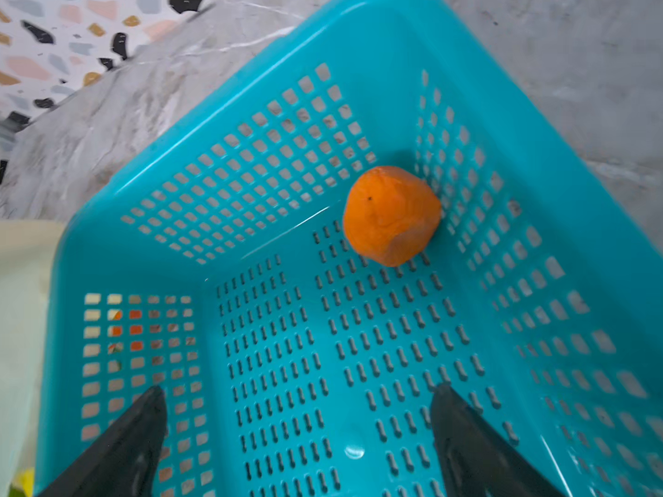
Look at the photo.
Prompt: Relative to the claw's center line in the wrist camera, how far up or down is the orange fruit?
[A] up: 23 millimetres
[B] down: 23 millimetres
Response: A

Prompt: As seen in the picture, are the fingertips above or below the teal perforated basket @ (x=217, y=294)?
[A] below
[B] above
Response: A

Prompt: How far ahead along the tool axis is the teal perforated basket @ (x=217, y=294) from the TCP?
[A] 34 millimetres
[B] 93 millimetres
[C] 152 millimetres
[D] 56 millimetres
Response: C

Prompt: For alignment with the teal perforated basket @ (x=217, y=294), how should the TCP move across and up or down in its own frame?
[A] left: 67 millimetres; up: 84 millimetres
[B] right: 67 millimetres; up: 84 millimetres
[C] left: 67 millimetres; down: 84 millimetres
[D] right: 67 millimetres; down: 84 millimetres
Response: C

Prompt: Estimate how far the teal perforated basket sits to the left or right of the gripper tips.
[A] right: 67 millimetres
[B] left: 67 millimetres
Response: B

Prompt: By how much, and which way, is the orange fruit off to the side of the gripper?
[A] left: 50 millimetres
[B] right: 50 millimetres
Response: B

